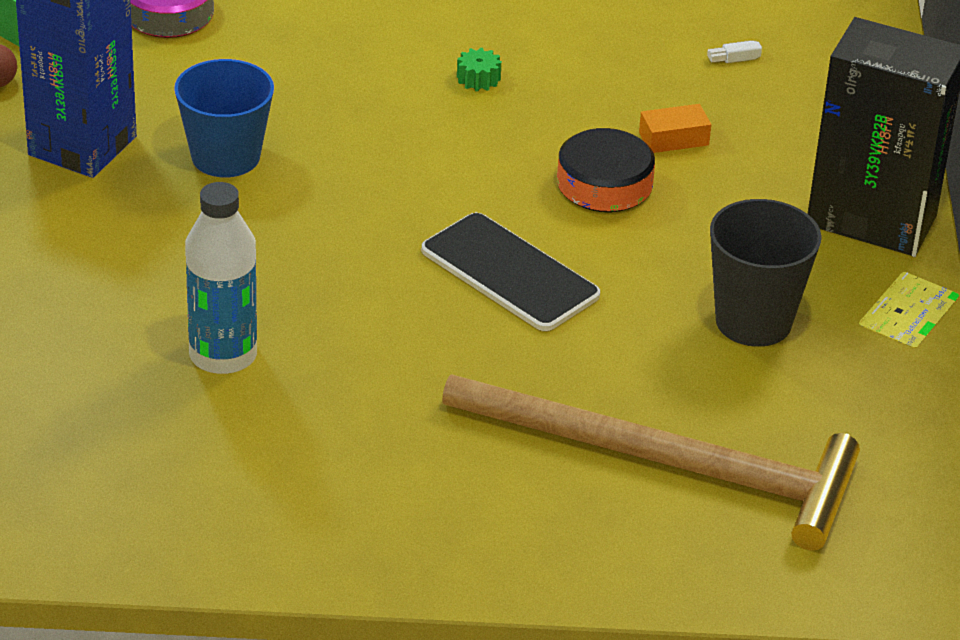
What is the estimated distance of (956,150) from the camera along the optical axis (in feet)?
9.32

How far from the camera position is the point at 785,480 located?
2.18 m

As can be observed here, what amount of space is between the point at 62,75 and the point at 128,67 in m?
0.07

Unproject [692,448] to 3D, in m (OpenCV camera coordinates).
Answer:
(0.166, 0.100, 2.196)

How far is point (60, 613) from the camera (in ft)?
6.83

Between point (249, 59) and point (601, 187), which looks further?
point (249, 59)

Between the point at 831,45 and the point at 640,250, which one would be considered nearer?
the point at 640,250

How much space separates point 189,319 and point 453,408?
22.4 centimetres

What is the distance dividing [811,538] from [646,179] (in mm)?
439

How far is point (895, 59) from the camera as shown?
7.683 ft

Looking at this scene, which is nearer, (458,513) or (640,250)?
(458,513)

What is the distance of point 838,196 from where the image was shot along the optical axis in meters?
2.42

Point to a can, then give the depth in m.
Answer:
(605,170), 2.450 m

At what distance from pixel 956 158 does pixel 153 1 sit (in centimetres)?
82.4

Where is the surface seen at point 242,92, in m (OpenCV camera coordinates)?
(-0.210, -0.201, 2.496)

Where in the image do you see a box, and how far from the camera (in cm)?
(885, 135), 236.8 cm

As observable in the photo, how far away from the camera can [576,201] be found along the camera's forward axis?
2460 mm

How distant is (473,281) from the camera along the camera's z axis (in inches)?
93.31

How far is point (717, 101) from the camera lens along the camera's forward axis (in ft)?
8.52
